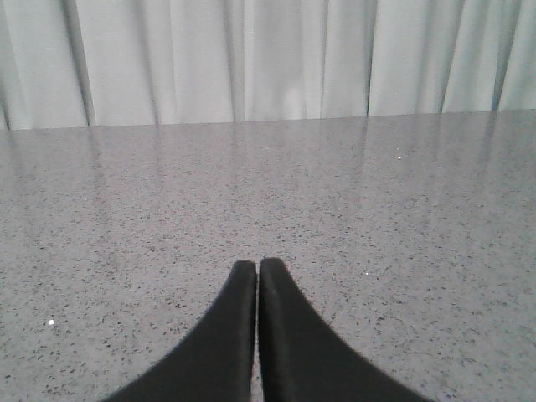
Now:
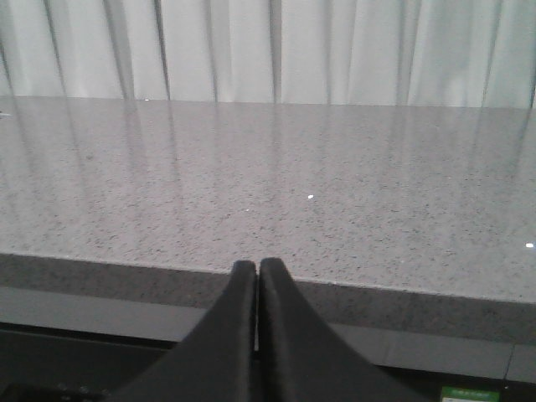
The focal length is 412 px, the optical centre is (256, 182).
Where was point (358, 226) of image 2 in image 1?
[116, 347]
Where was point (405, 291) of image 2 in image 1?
out of view
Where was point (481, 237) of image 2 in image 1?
hidden
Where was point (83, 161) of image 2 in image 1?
out of view
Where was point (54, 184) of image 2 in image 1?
out of view
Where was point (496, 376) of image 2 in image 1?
out of view
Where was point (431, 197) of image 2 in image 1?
hidden
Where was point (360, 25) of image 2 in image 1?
[178, 29]
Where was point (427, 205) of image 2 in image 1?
hidden
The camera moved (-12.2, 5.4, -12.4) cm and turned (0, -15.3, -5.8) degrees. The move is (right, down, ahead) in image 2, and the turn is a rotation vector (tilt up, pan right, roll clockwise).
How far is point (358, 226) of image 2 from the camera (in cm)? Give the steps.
In image 1: (116, 347)
Lens distortion: small
With the camera's turn undone = (116, 347) rotated by (0, 15.3, 5.8) degrees = (216, 329)
Parallax in x = 216 - 358 = -142 px
Pixels from centre = 216 - 256 = -40 px
Depth = (focal length * move right - pixels from centre * move ahead) / parallax = (412 * (-12.2) - (-40) * (-12.4)) / (-142) = (-5026.4 - 496) / (-142) = -5522.4 / (-142) = 38.9 cm
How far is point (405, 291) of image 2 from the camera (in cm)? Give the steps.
In image 1: out of view, so can't triangulate
Estimated depth: about 30.8 cm
